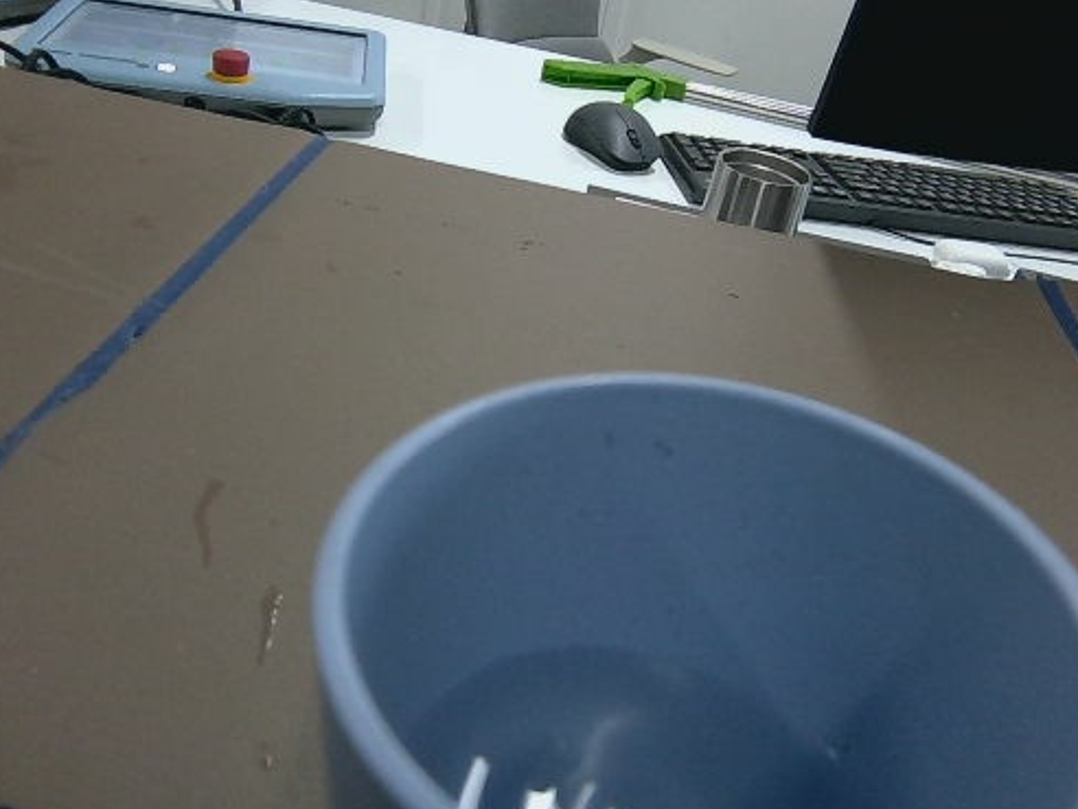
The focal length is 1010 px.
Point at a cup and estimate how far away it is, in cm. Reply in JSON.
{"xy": [757, 189], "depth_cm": 57.8}
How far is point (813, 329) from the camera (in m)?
0.46
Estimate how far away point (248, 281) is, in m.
0.41
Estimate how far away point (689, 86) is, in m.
1.14
